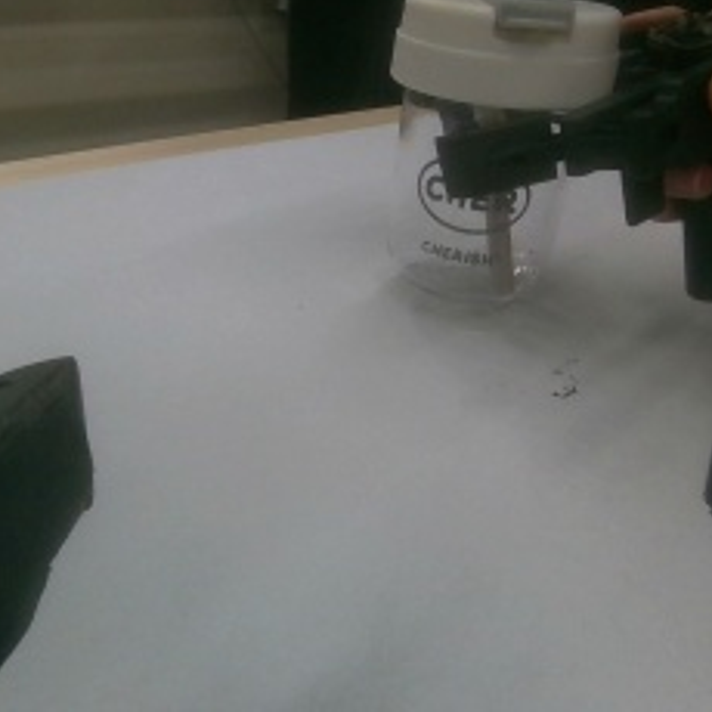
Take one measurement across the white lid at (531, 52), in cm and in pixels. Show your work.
True span ≈ 7.5 cm
Opposite edges: (397, 41), (616, 59)
Span in pixels = √((616 − 397)² + (59 − 41)²) = 220 px
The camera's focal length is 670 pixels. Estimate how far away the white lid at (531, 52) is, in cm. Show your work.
Distance from the camera = focal length × true span ÷ span in pixels = 670 × 7.5 ÷ 220 = 22.8 cm
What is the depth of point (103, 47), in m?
1.48
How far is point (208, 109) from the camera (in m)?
1.74
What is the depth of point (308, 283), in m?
0.30
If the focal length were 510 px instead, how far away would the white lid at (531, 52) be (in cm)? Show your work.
Distance from the camera = focal length × true span ÷ span in pixels = 510 × 7.5 ÷ 220 = 17.4 cm
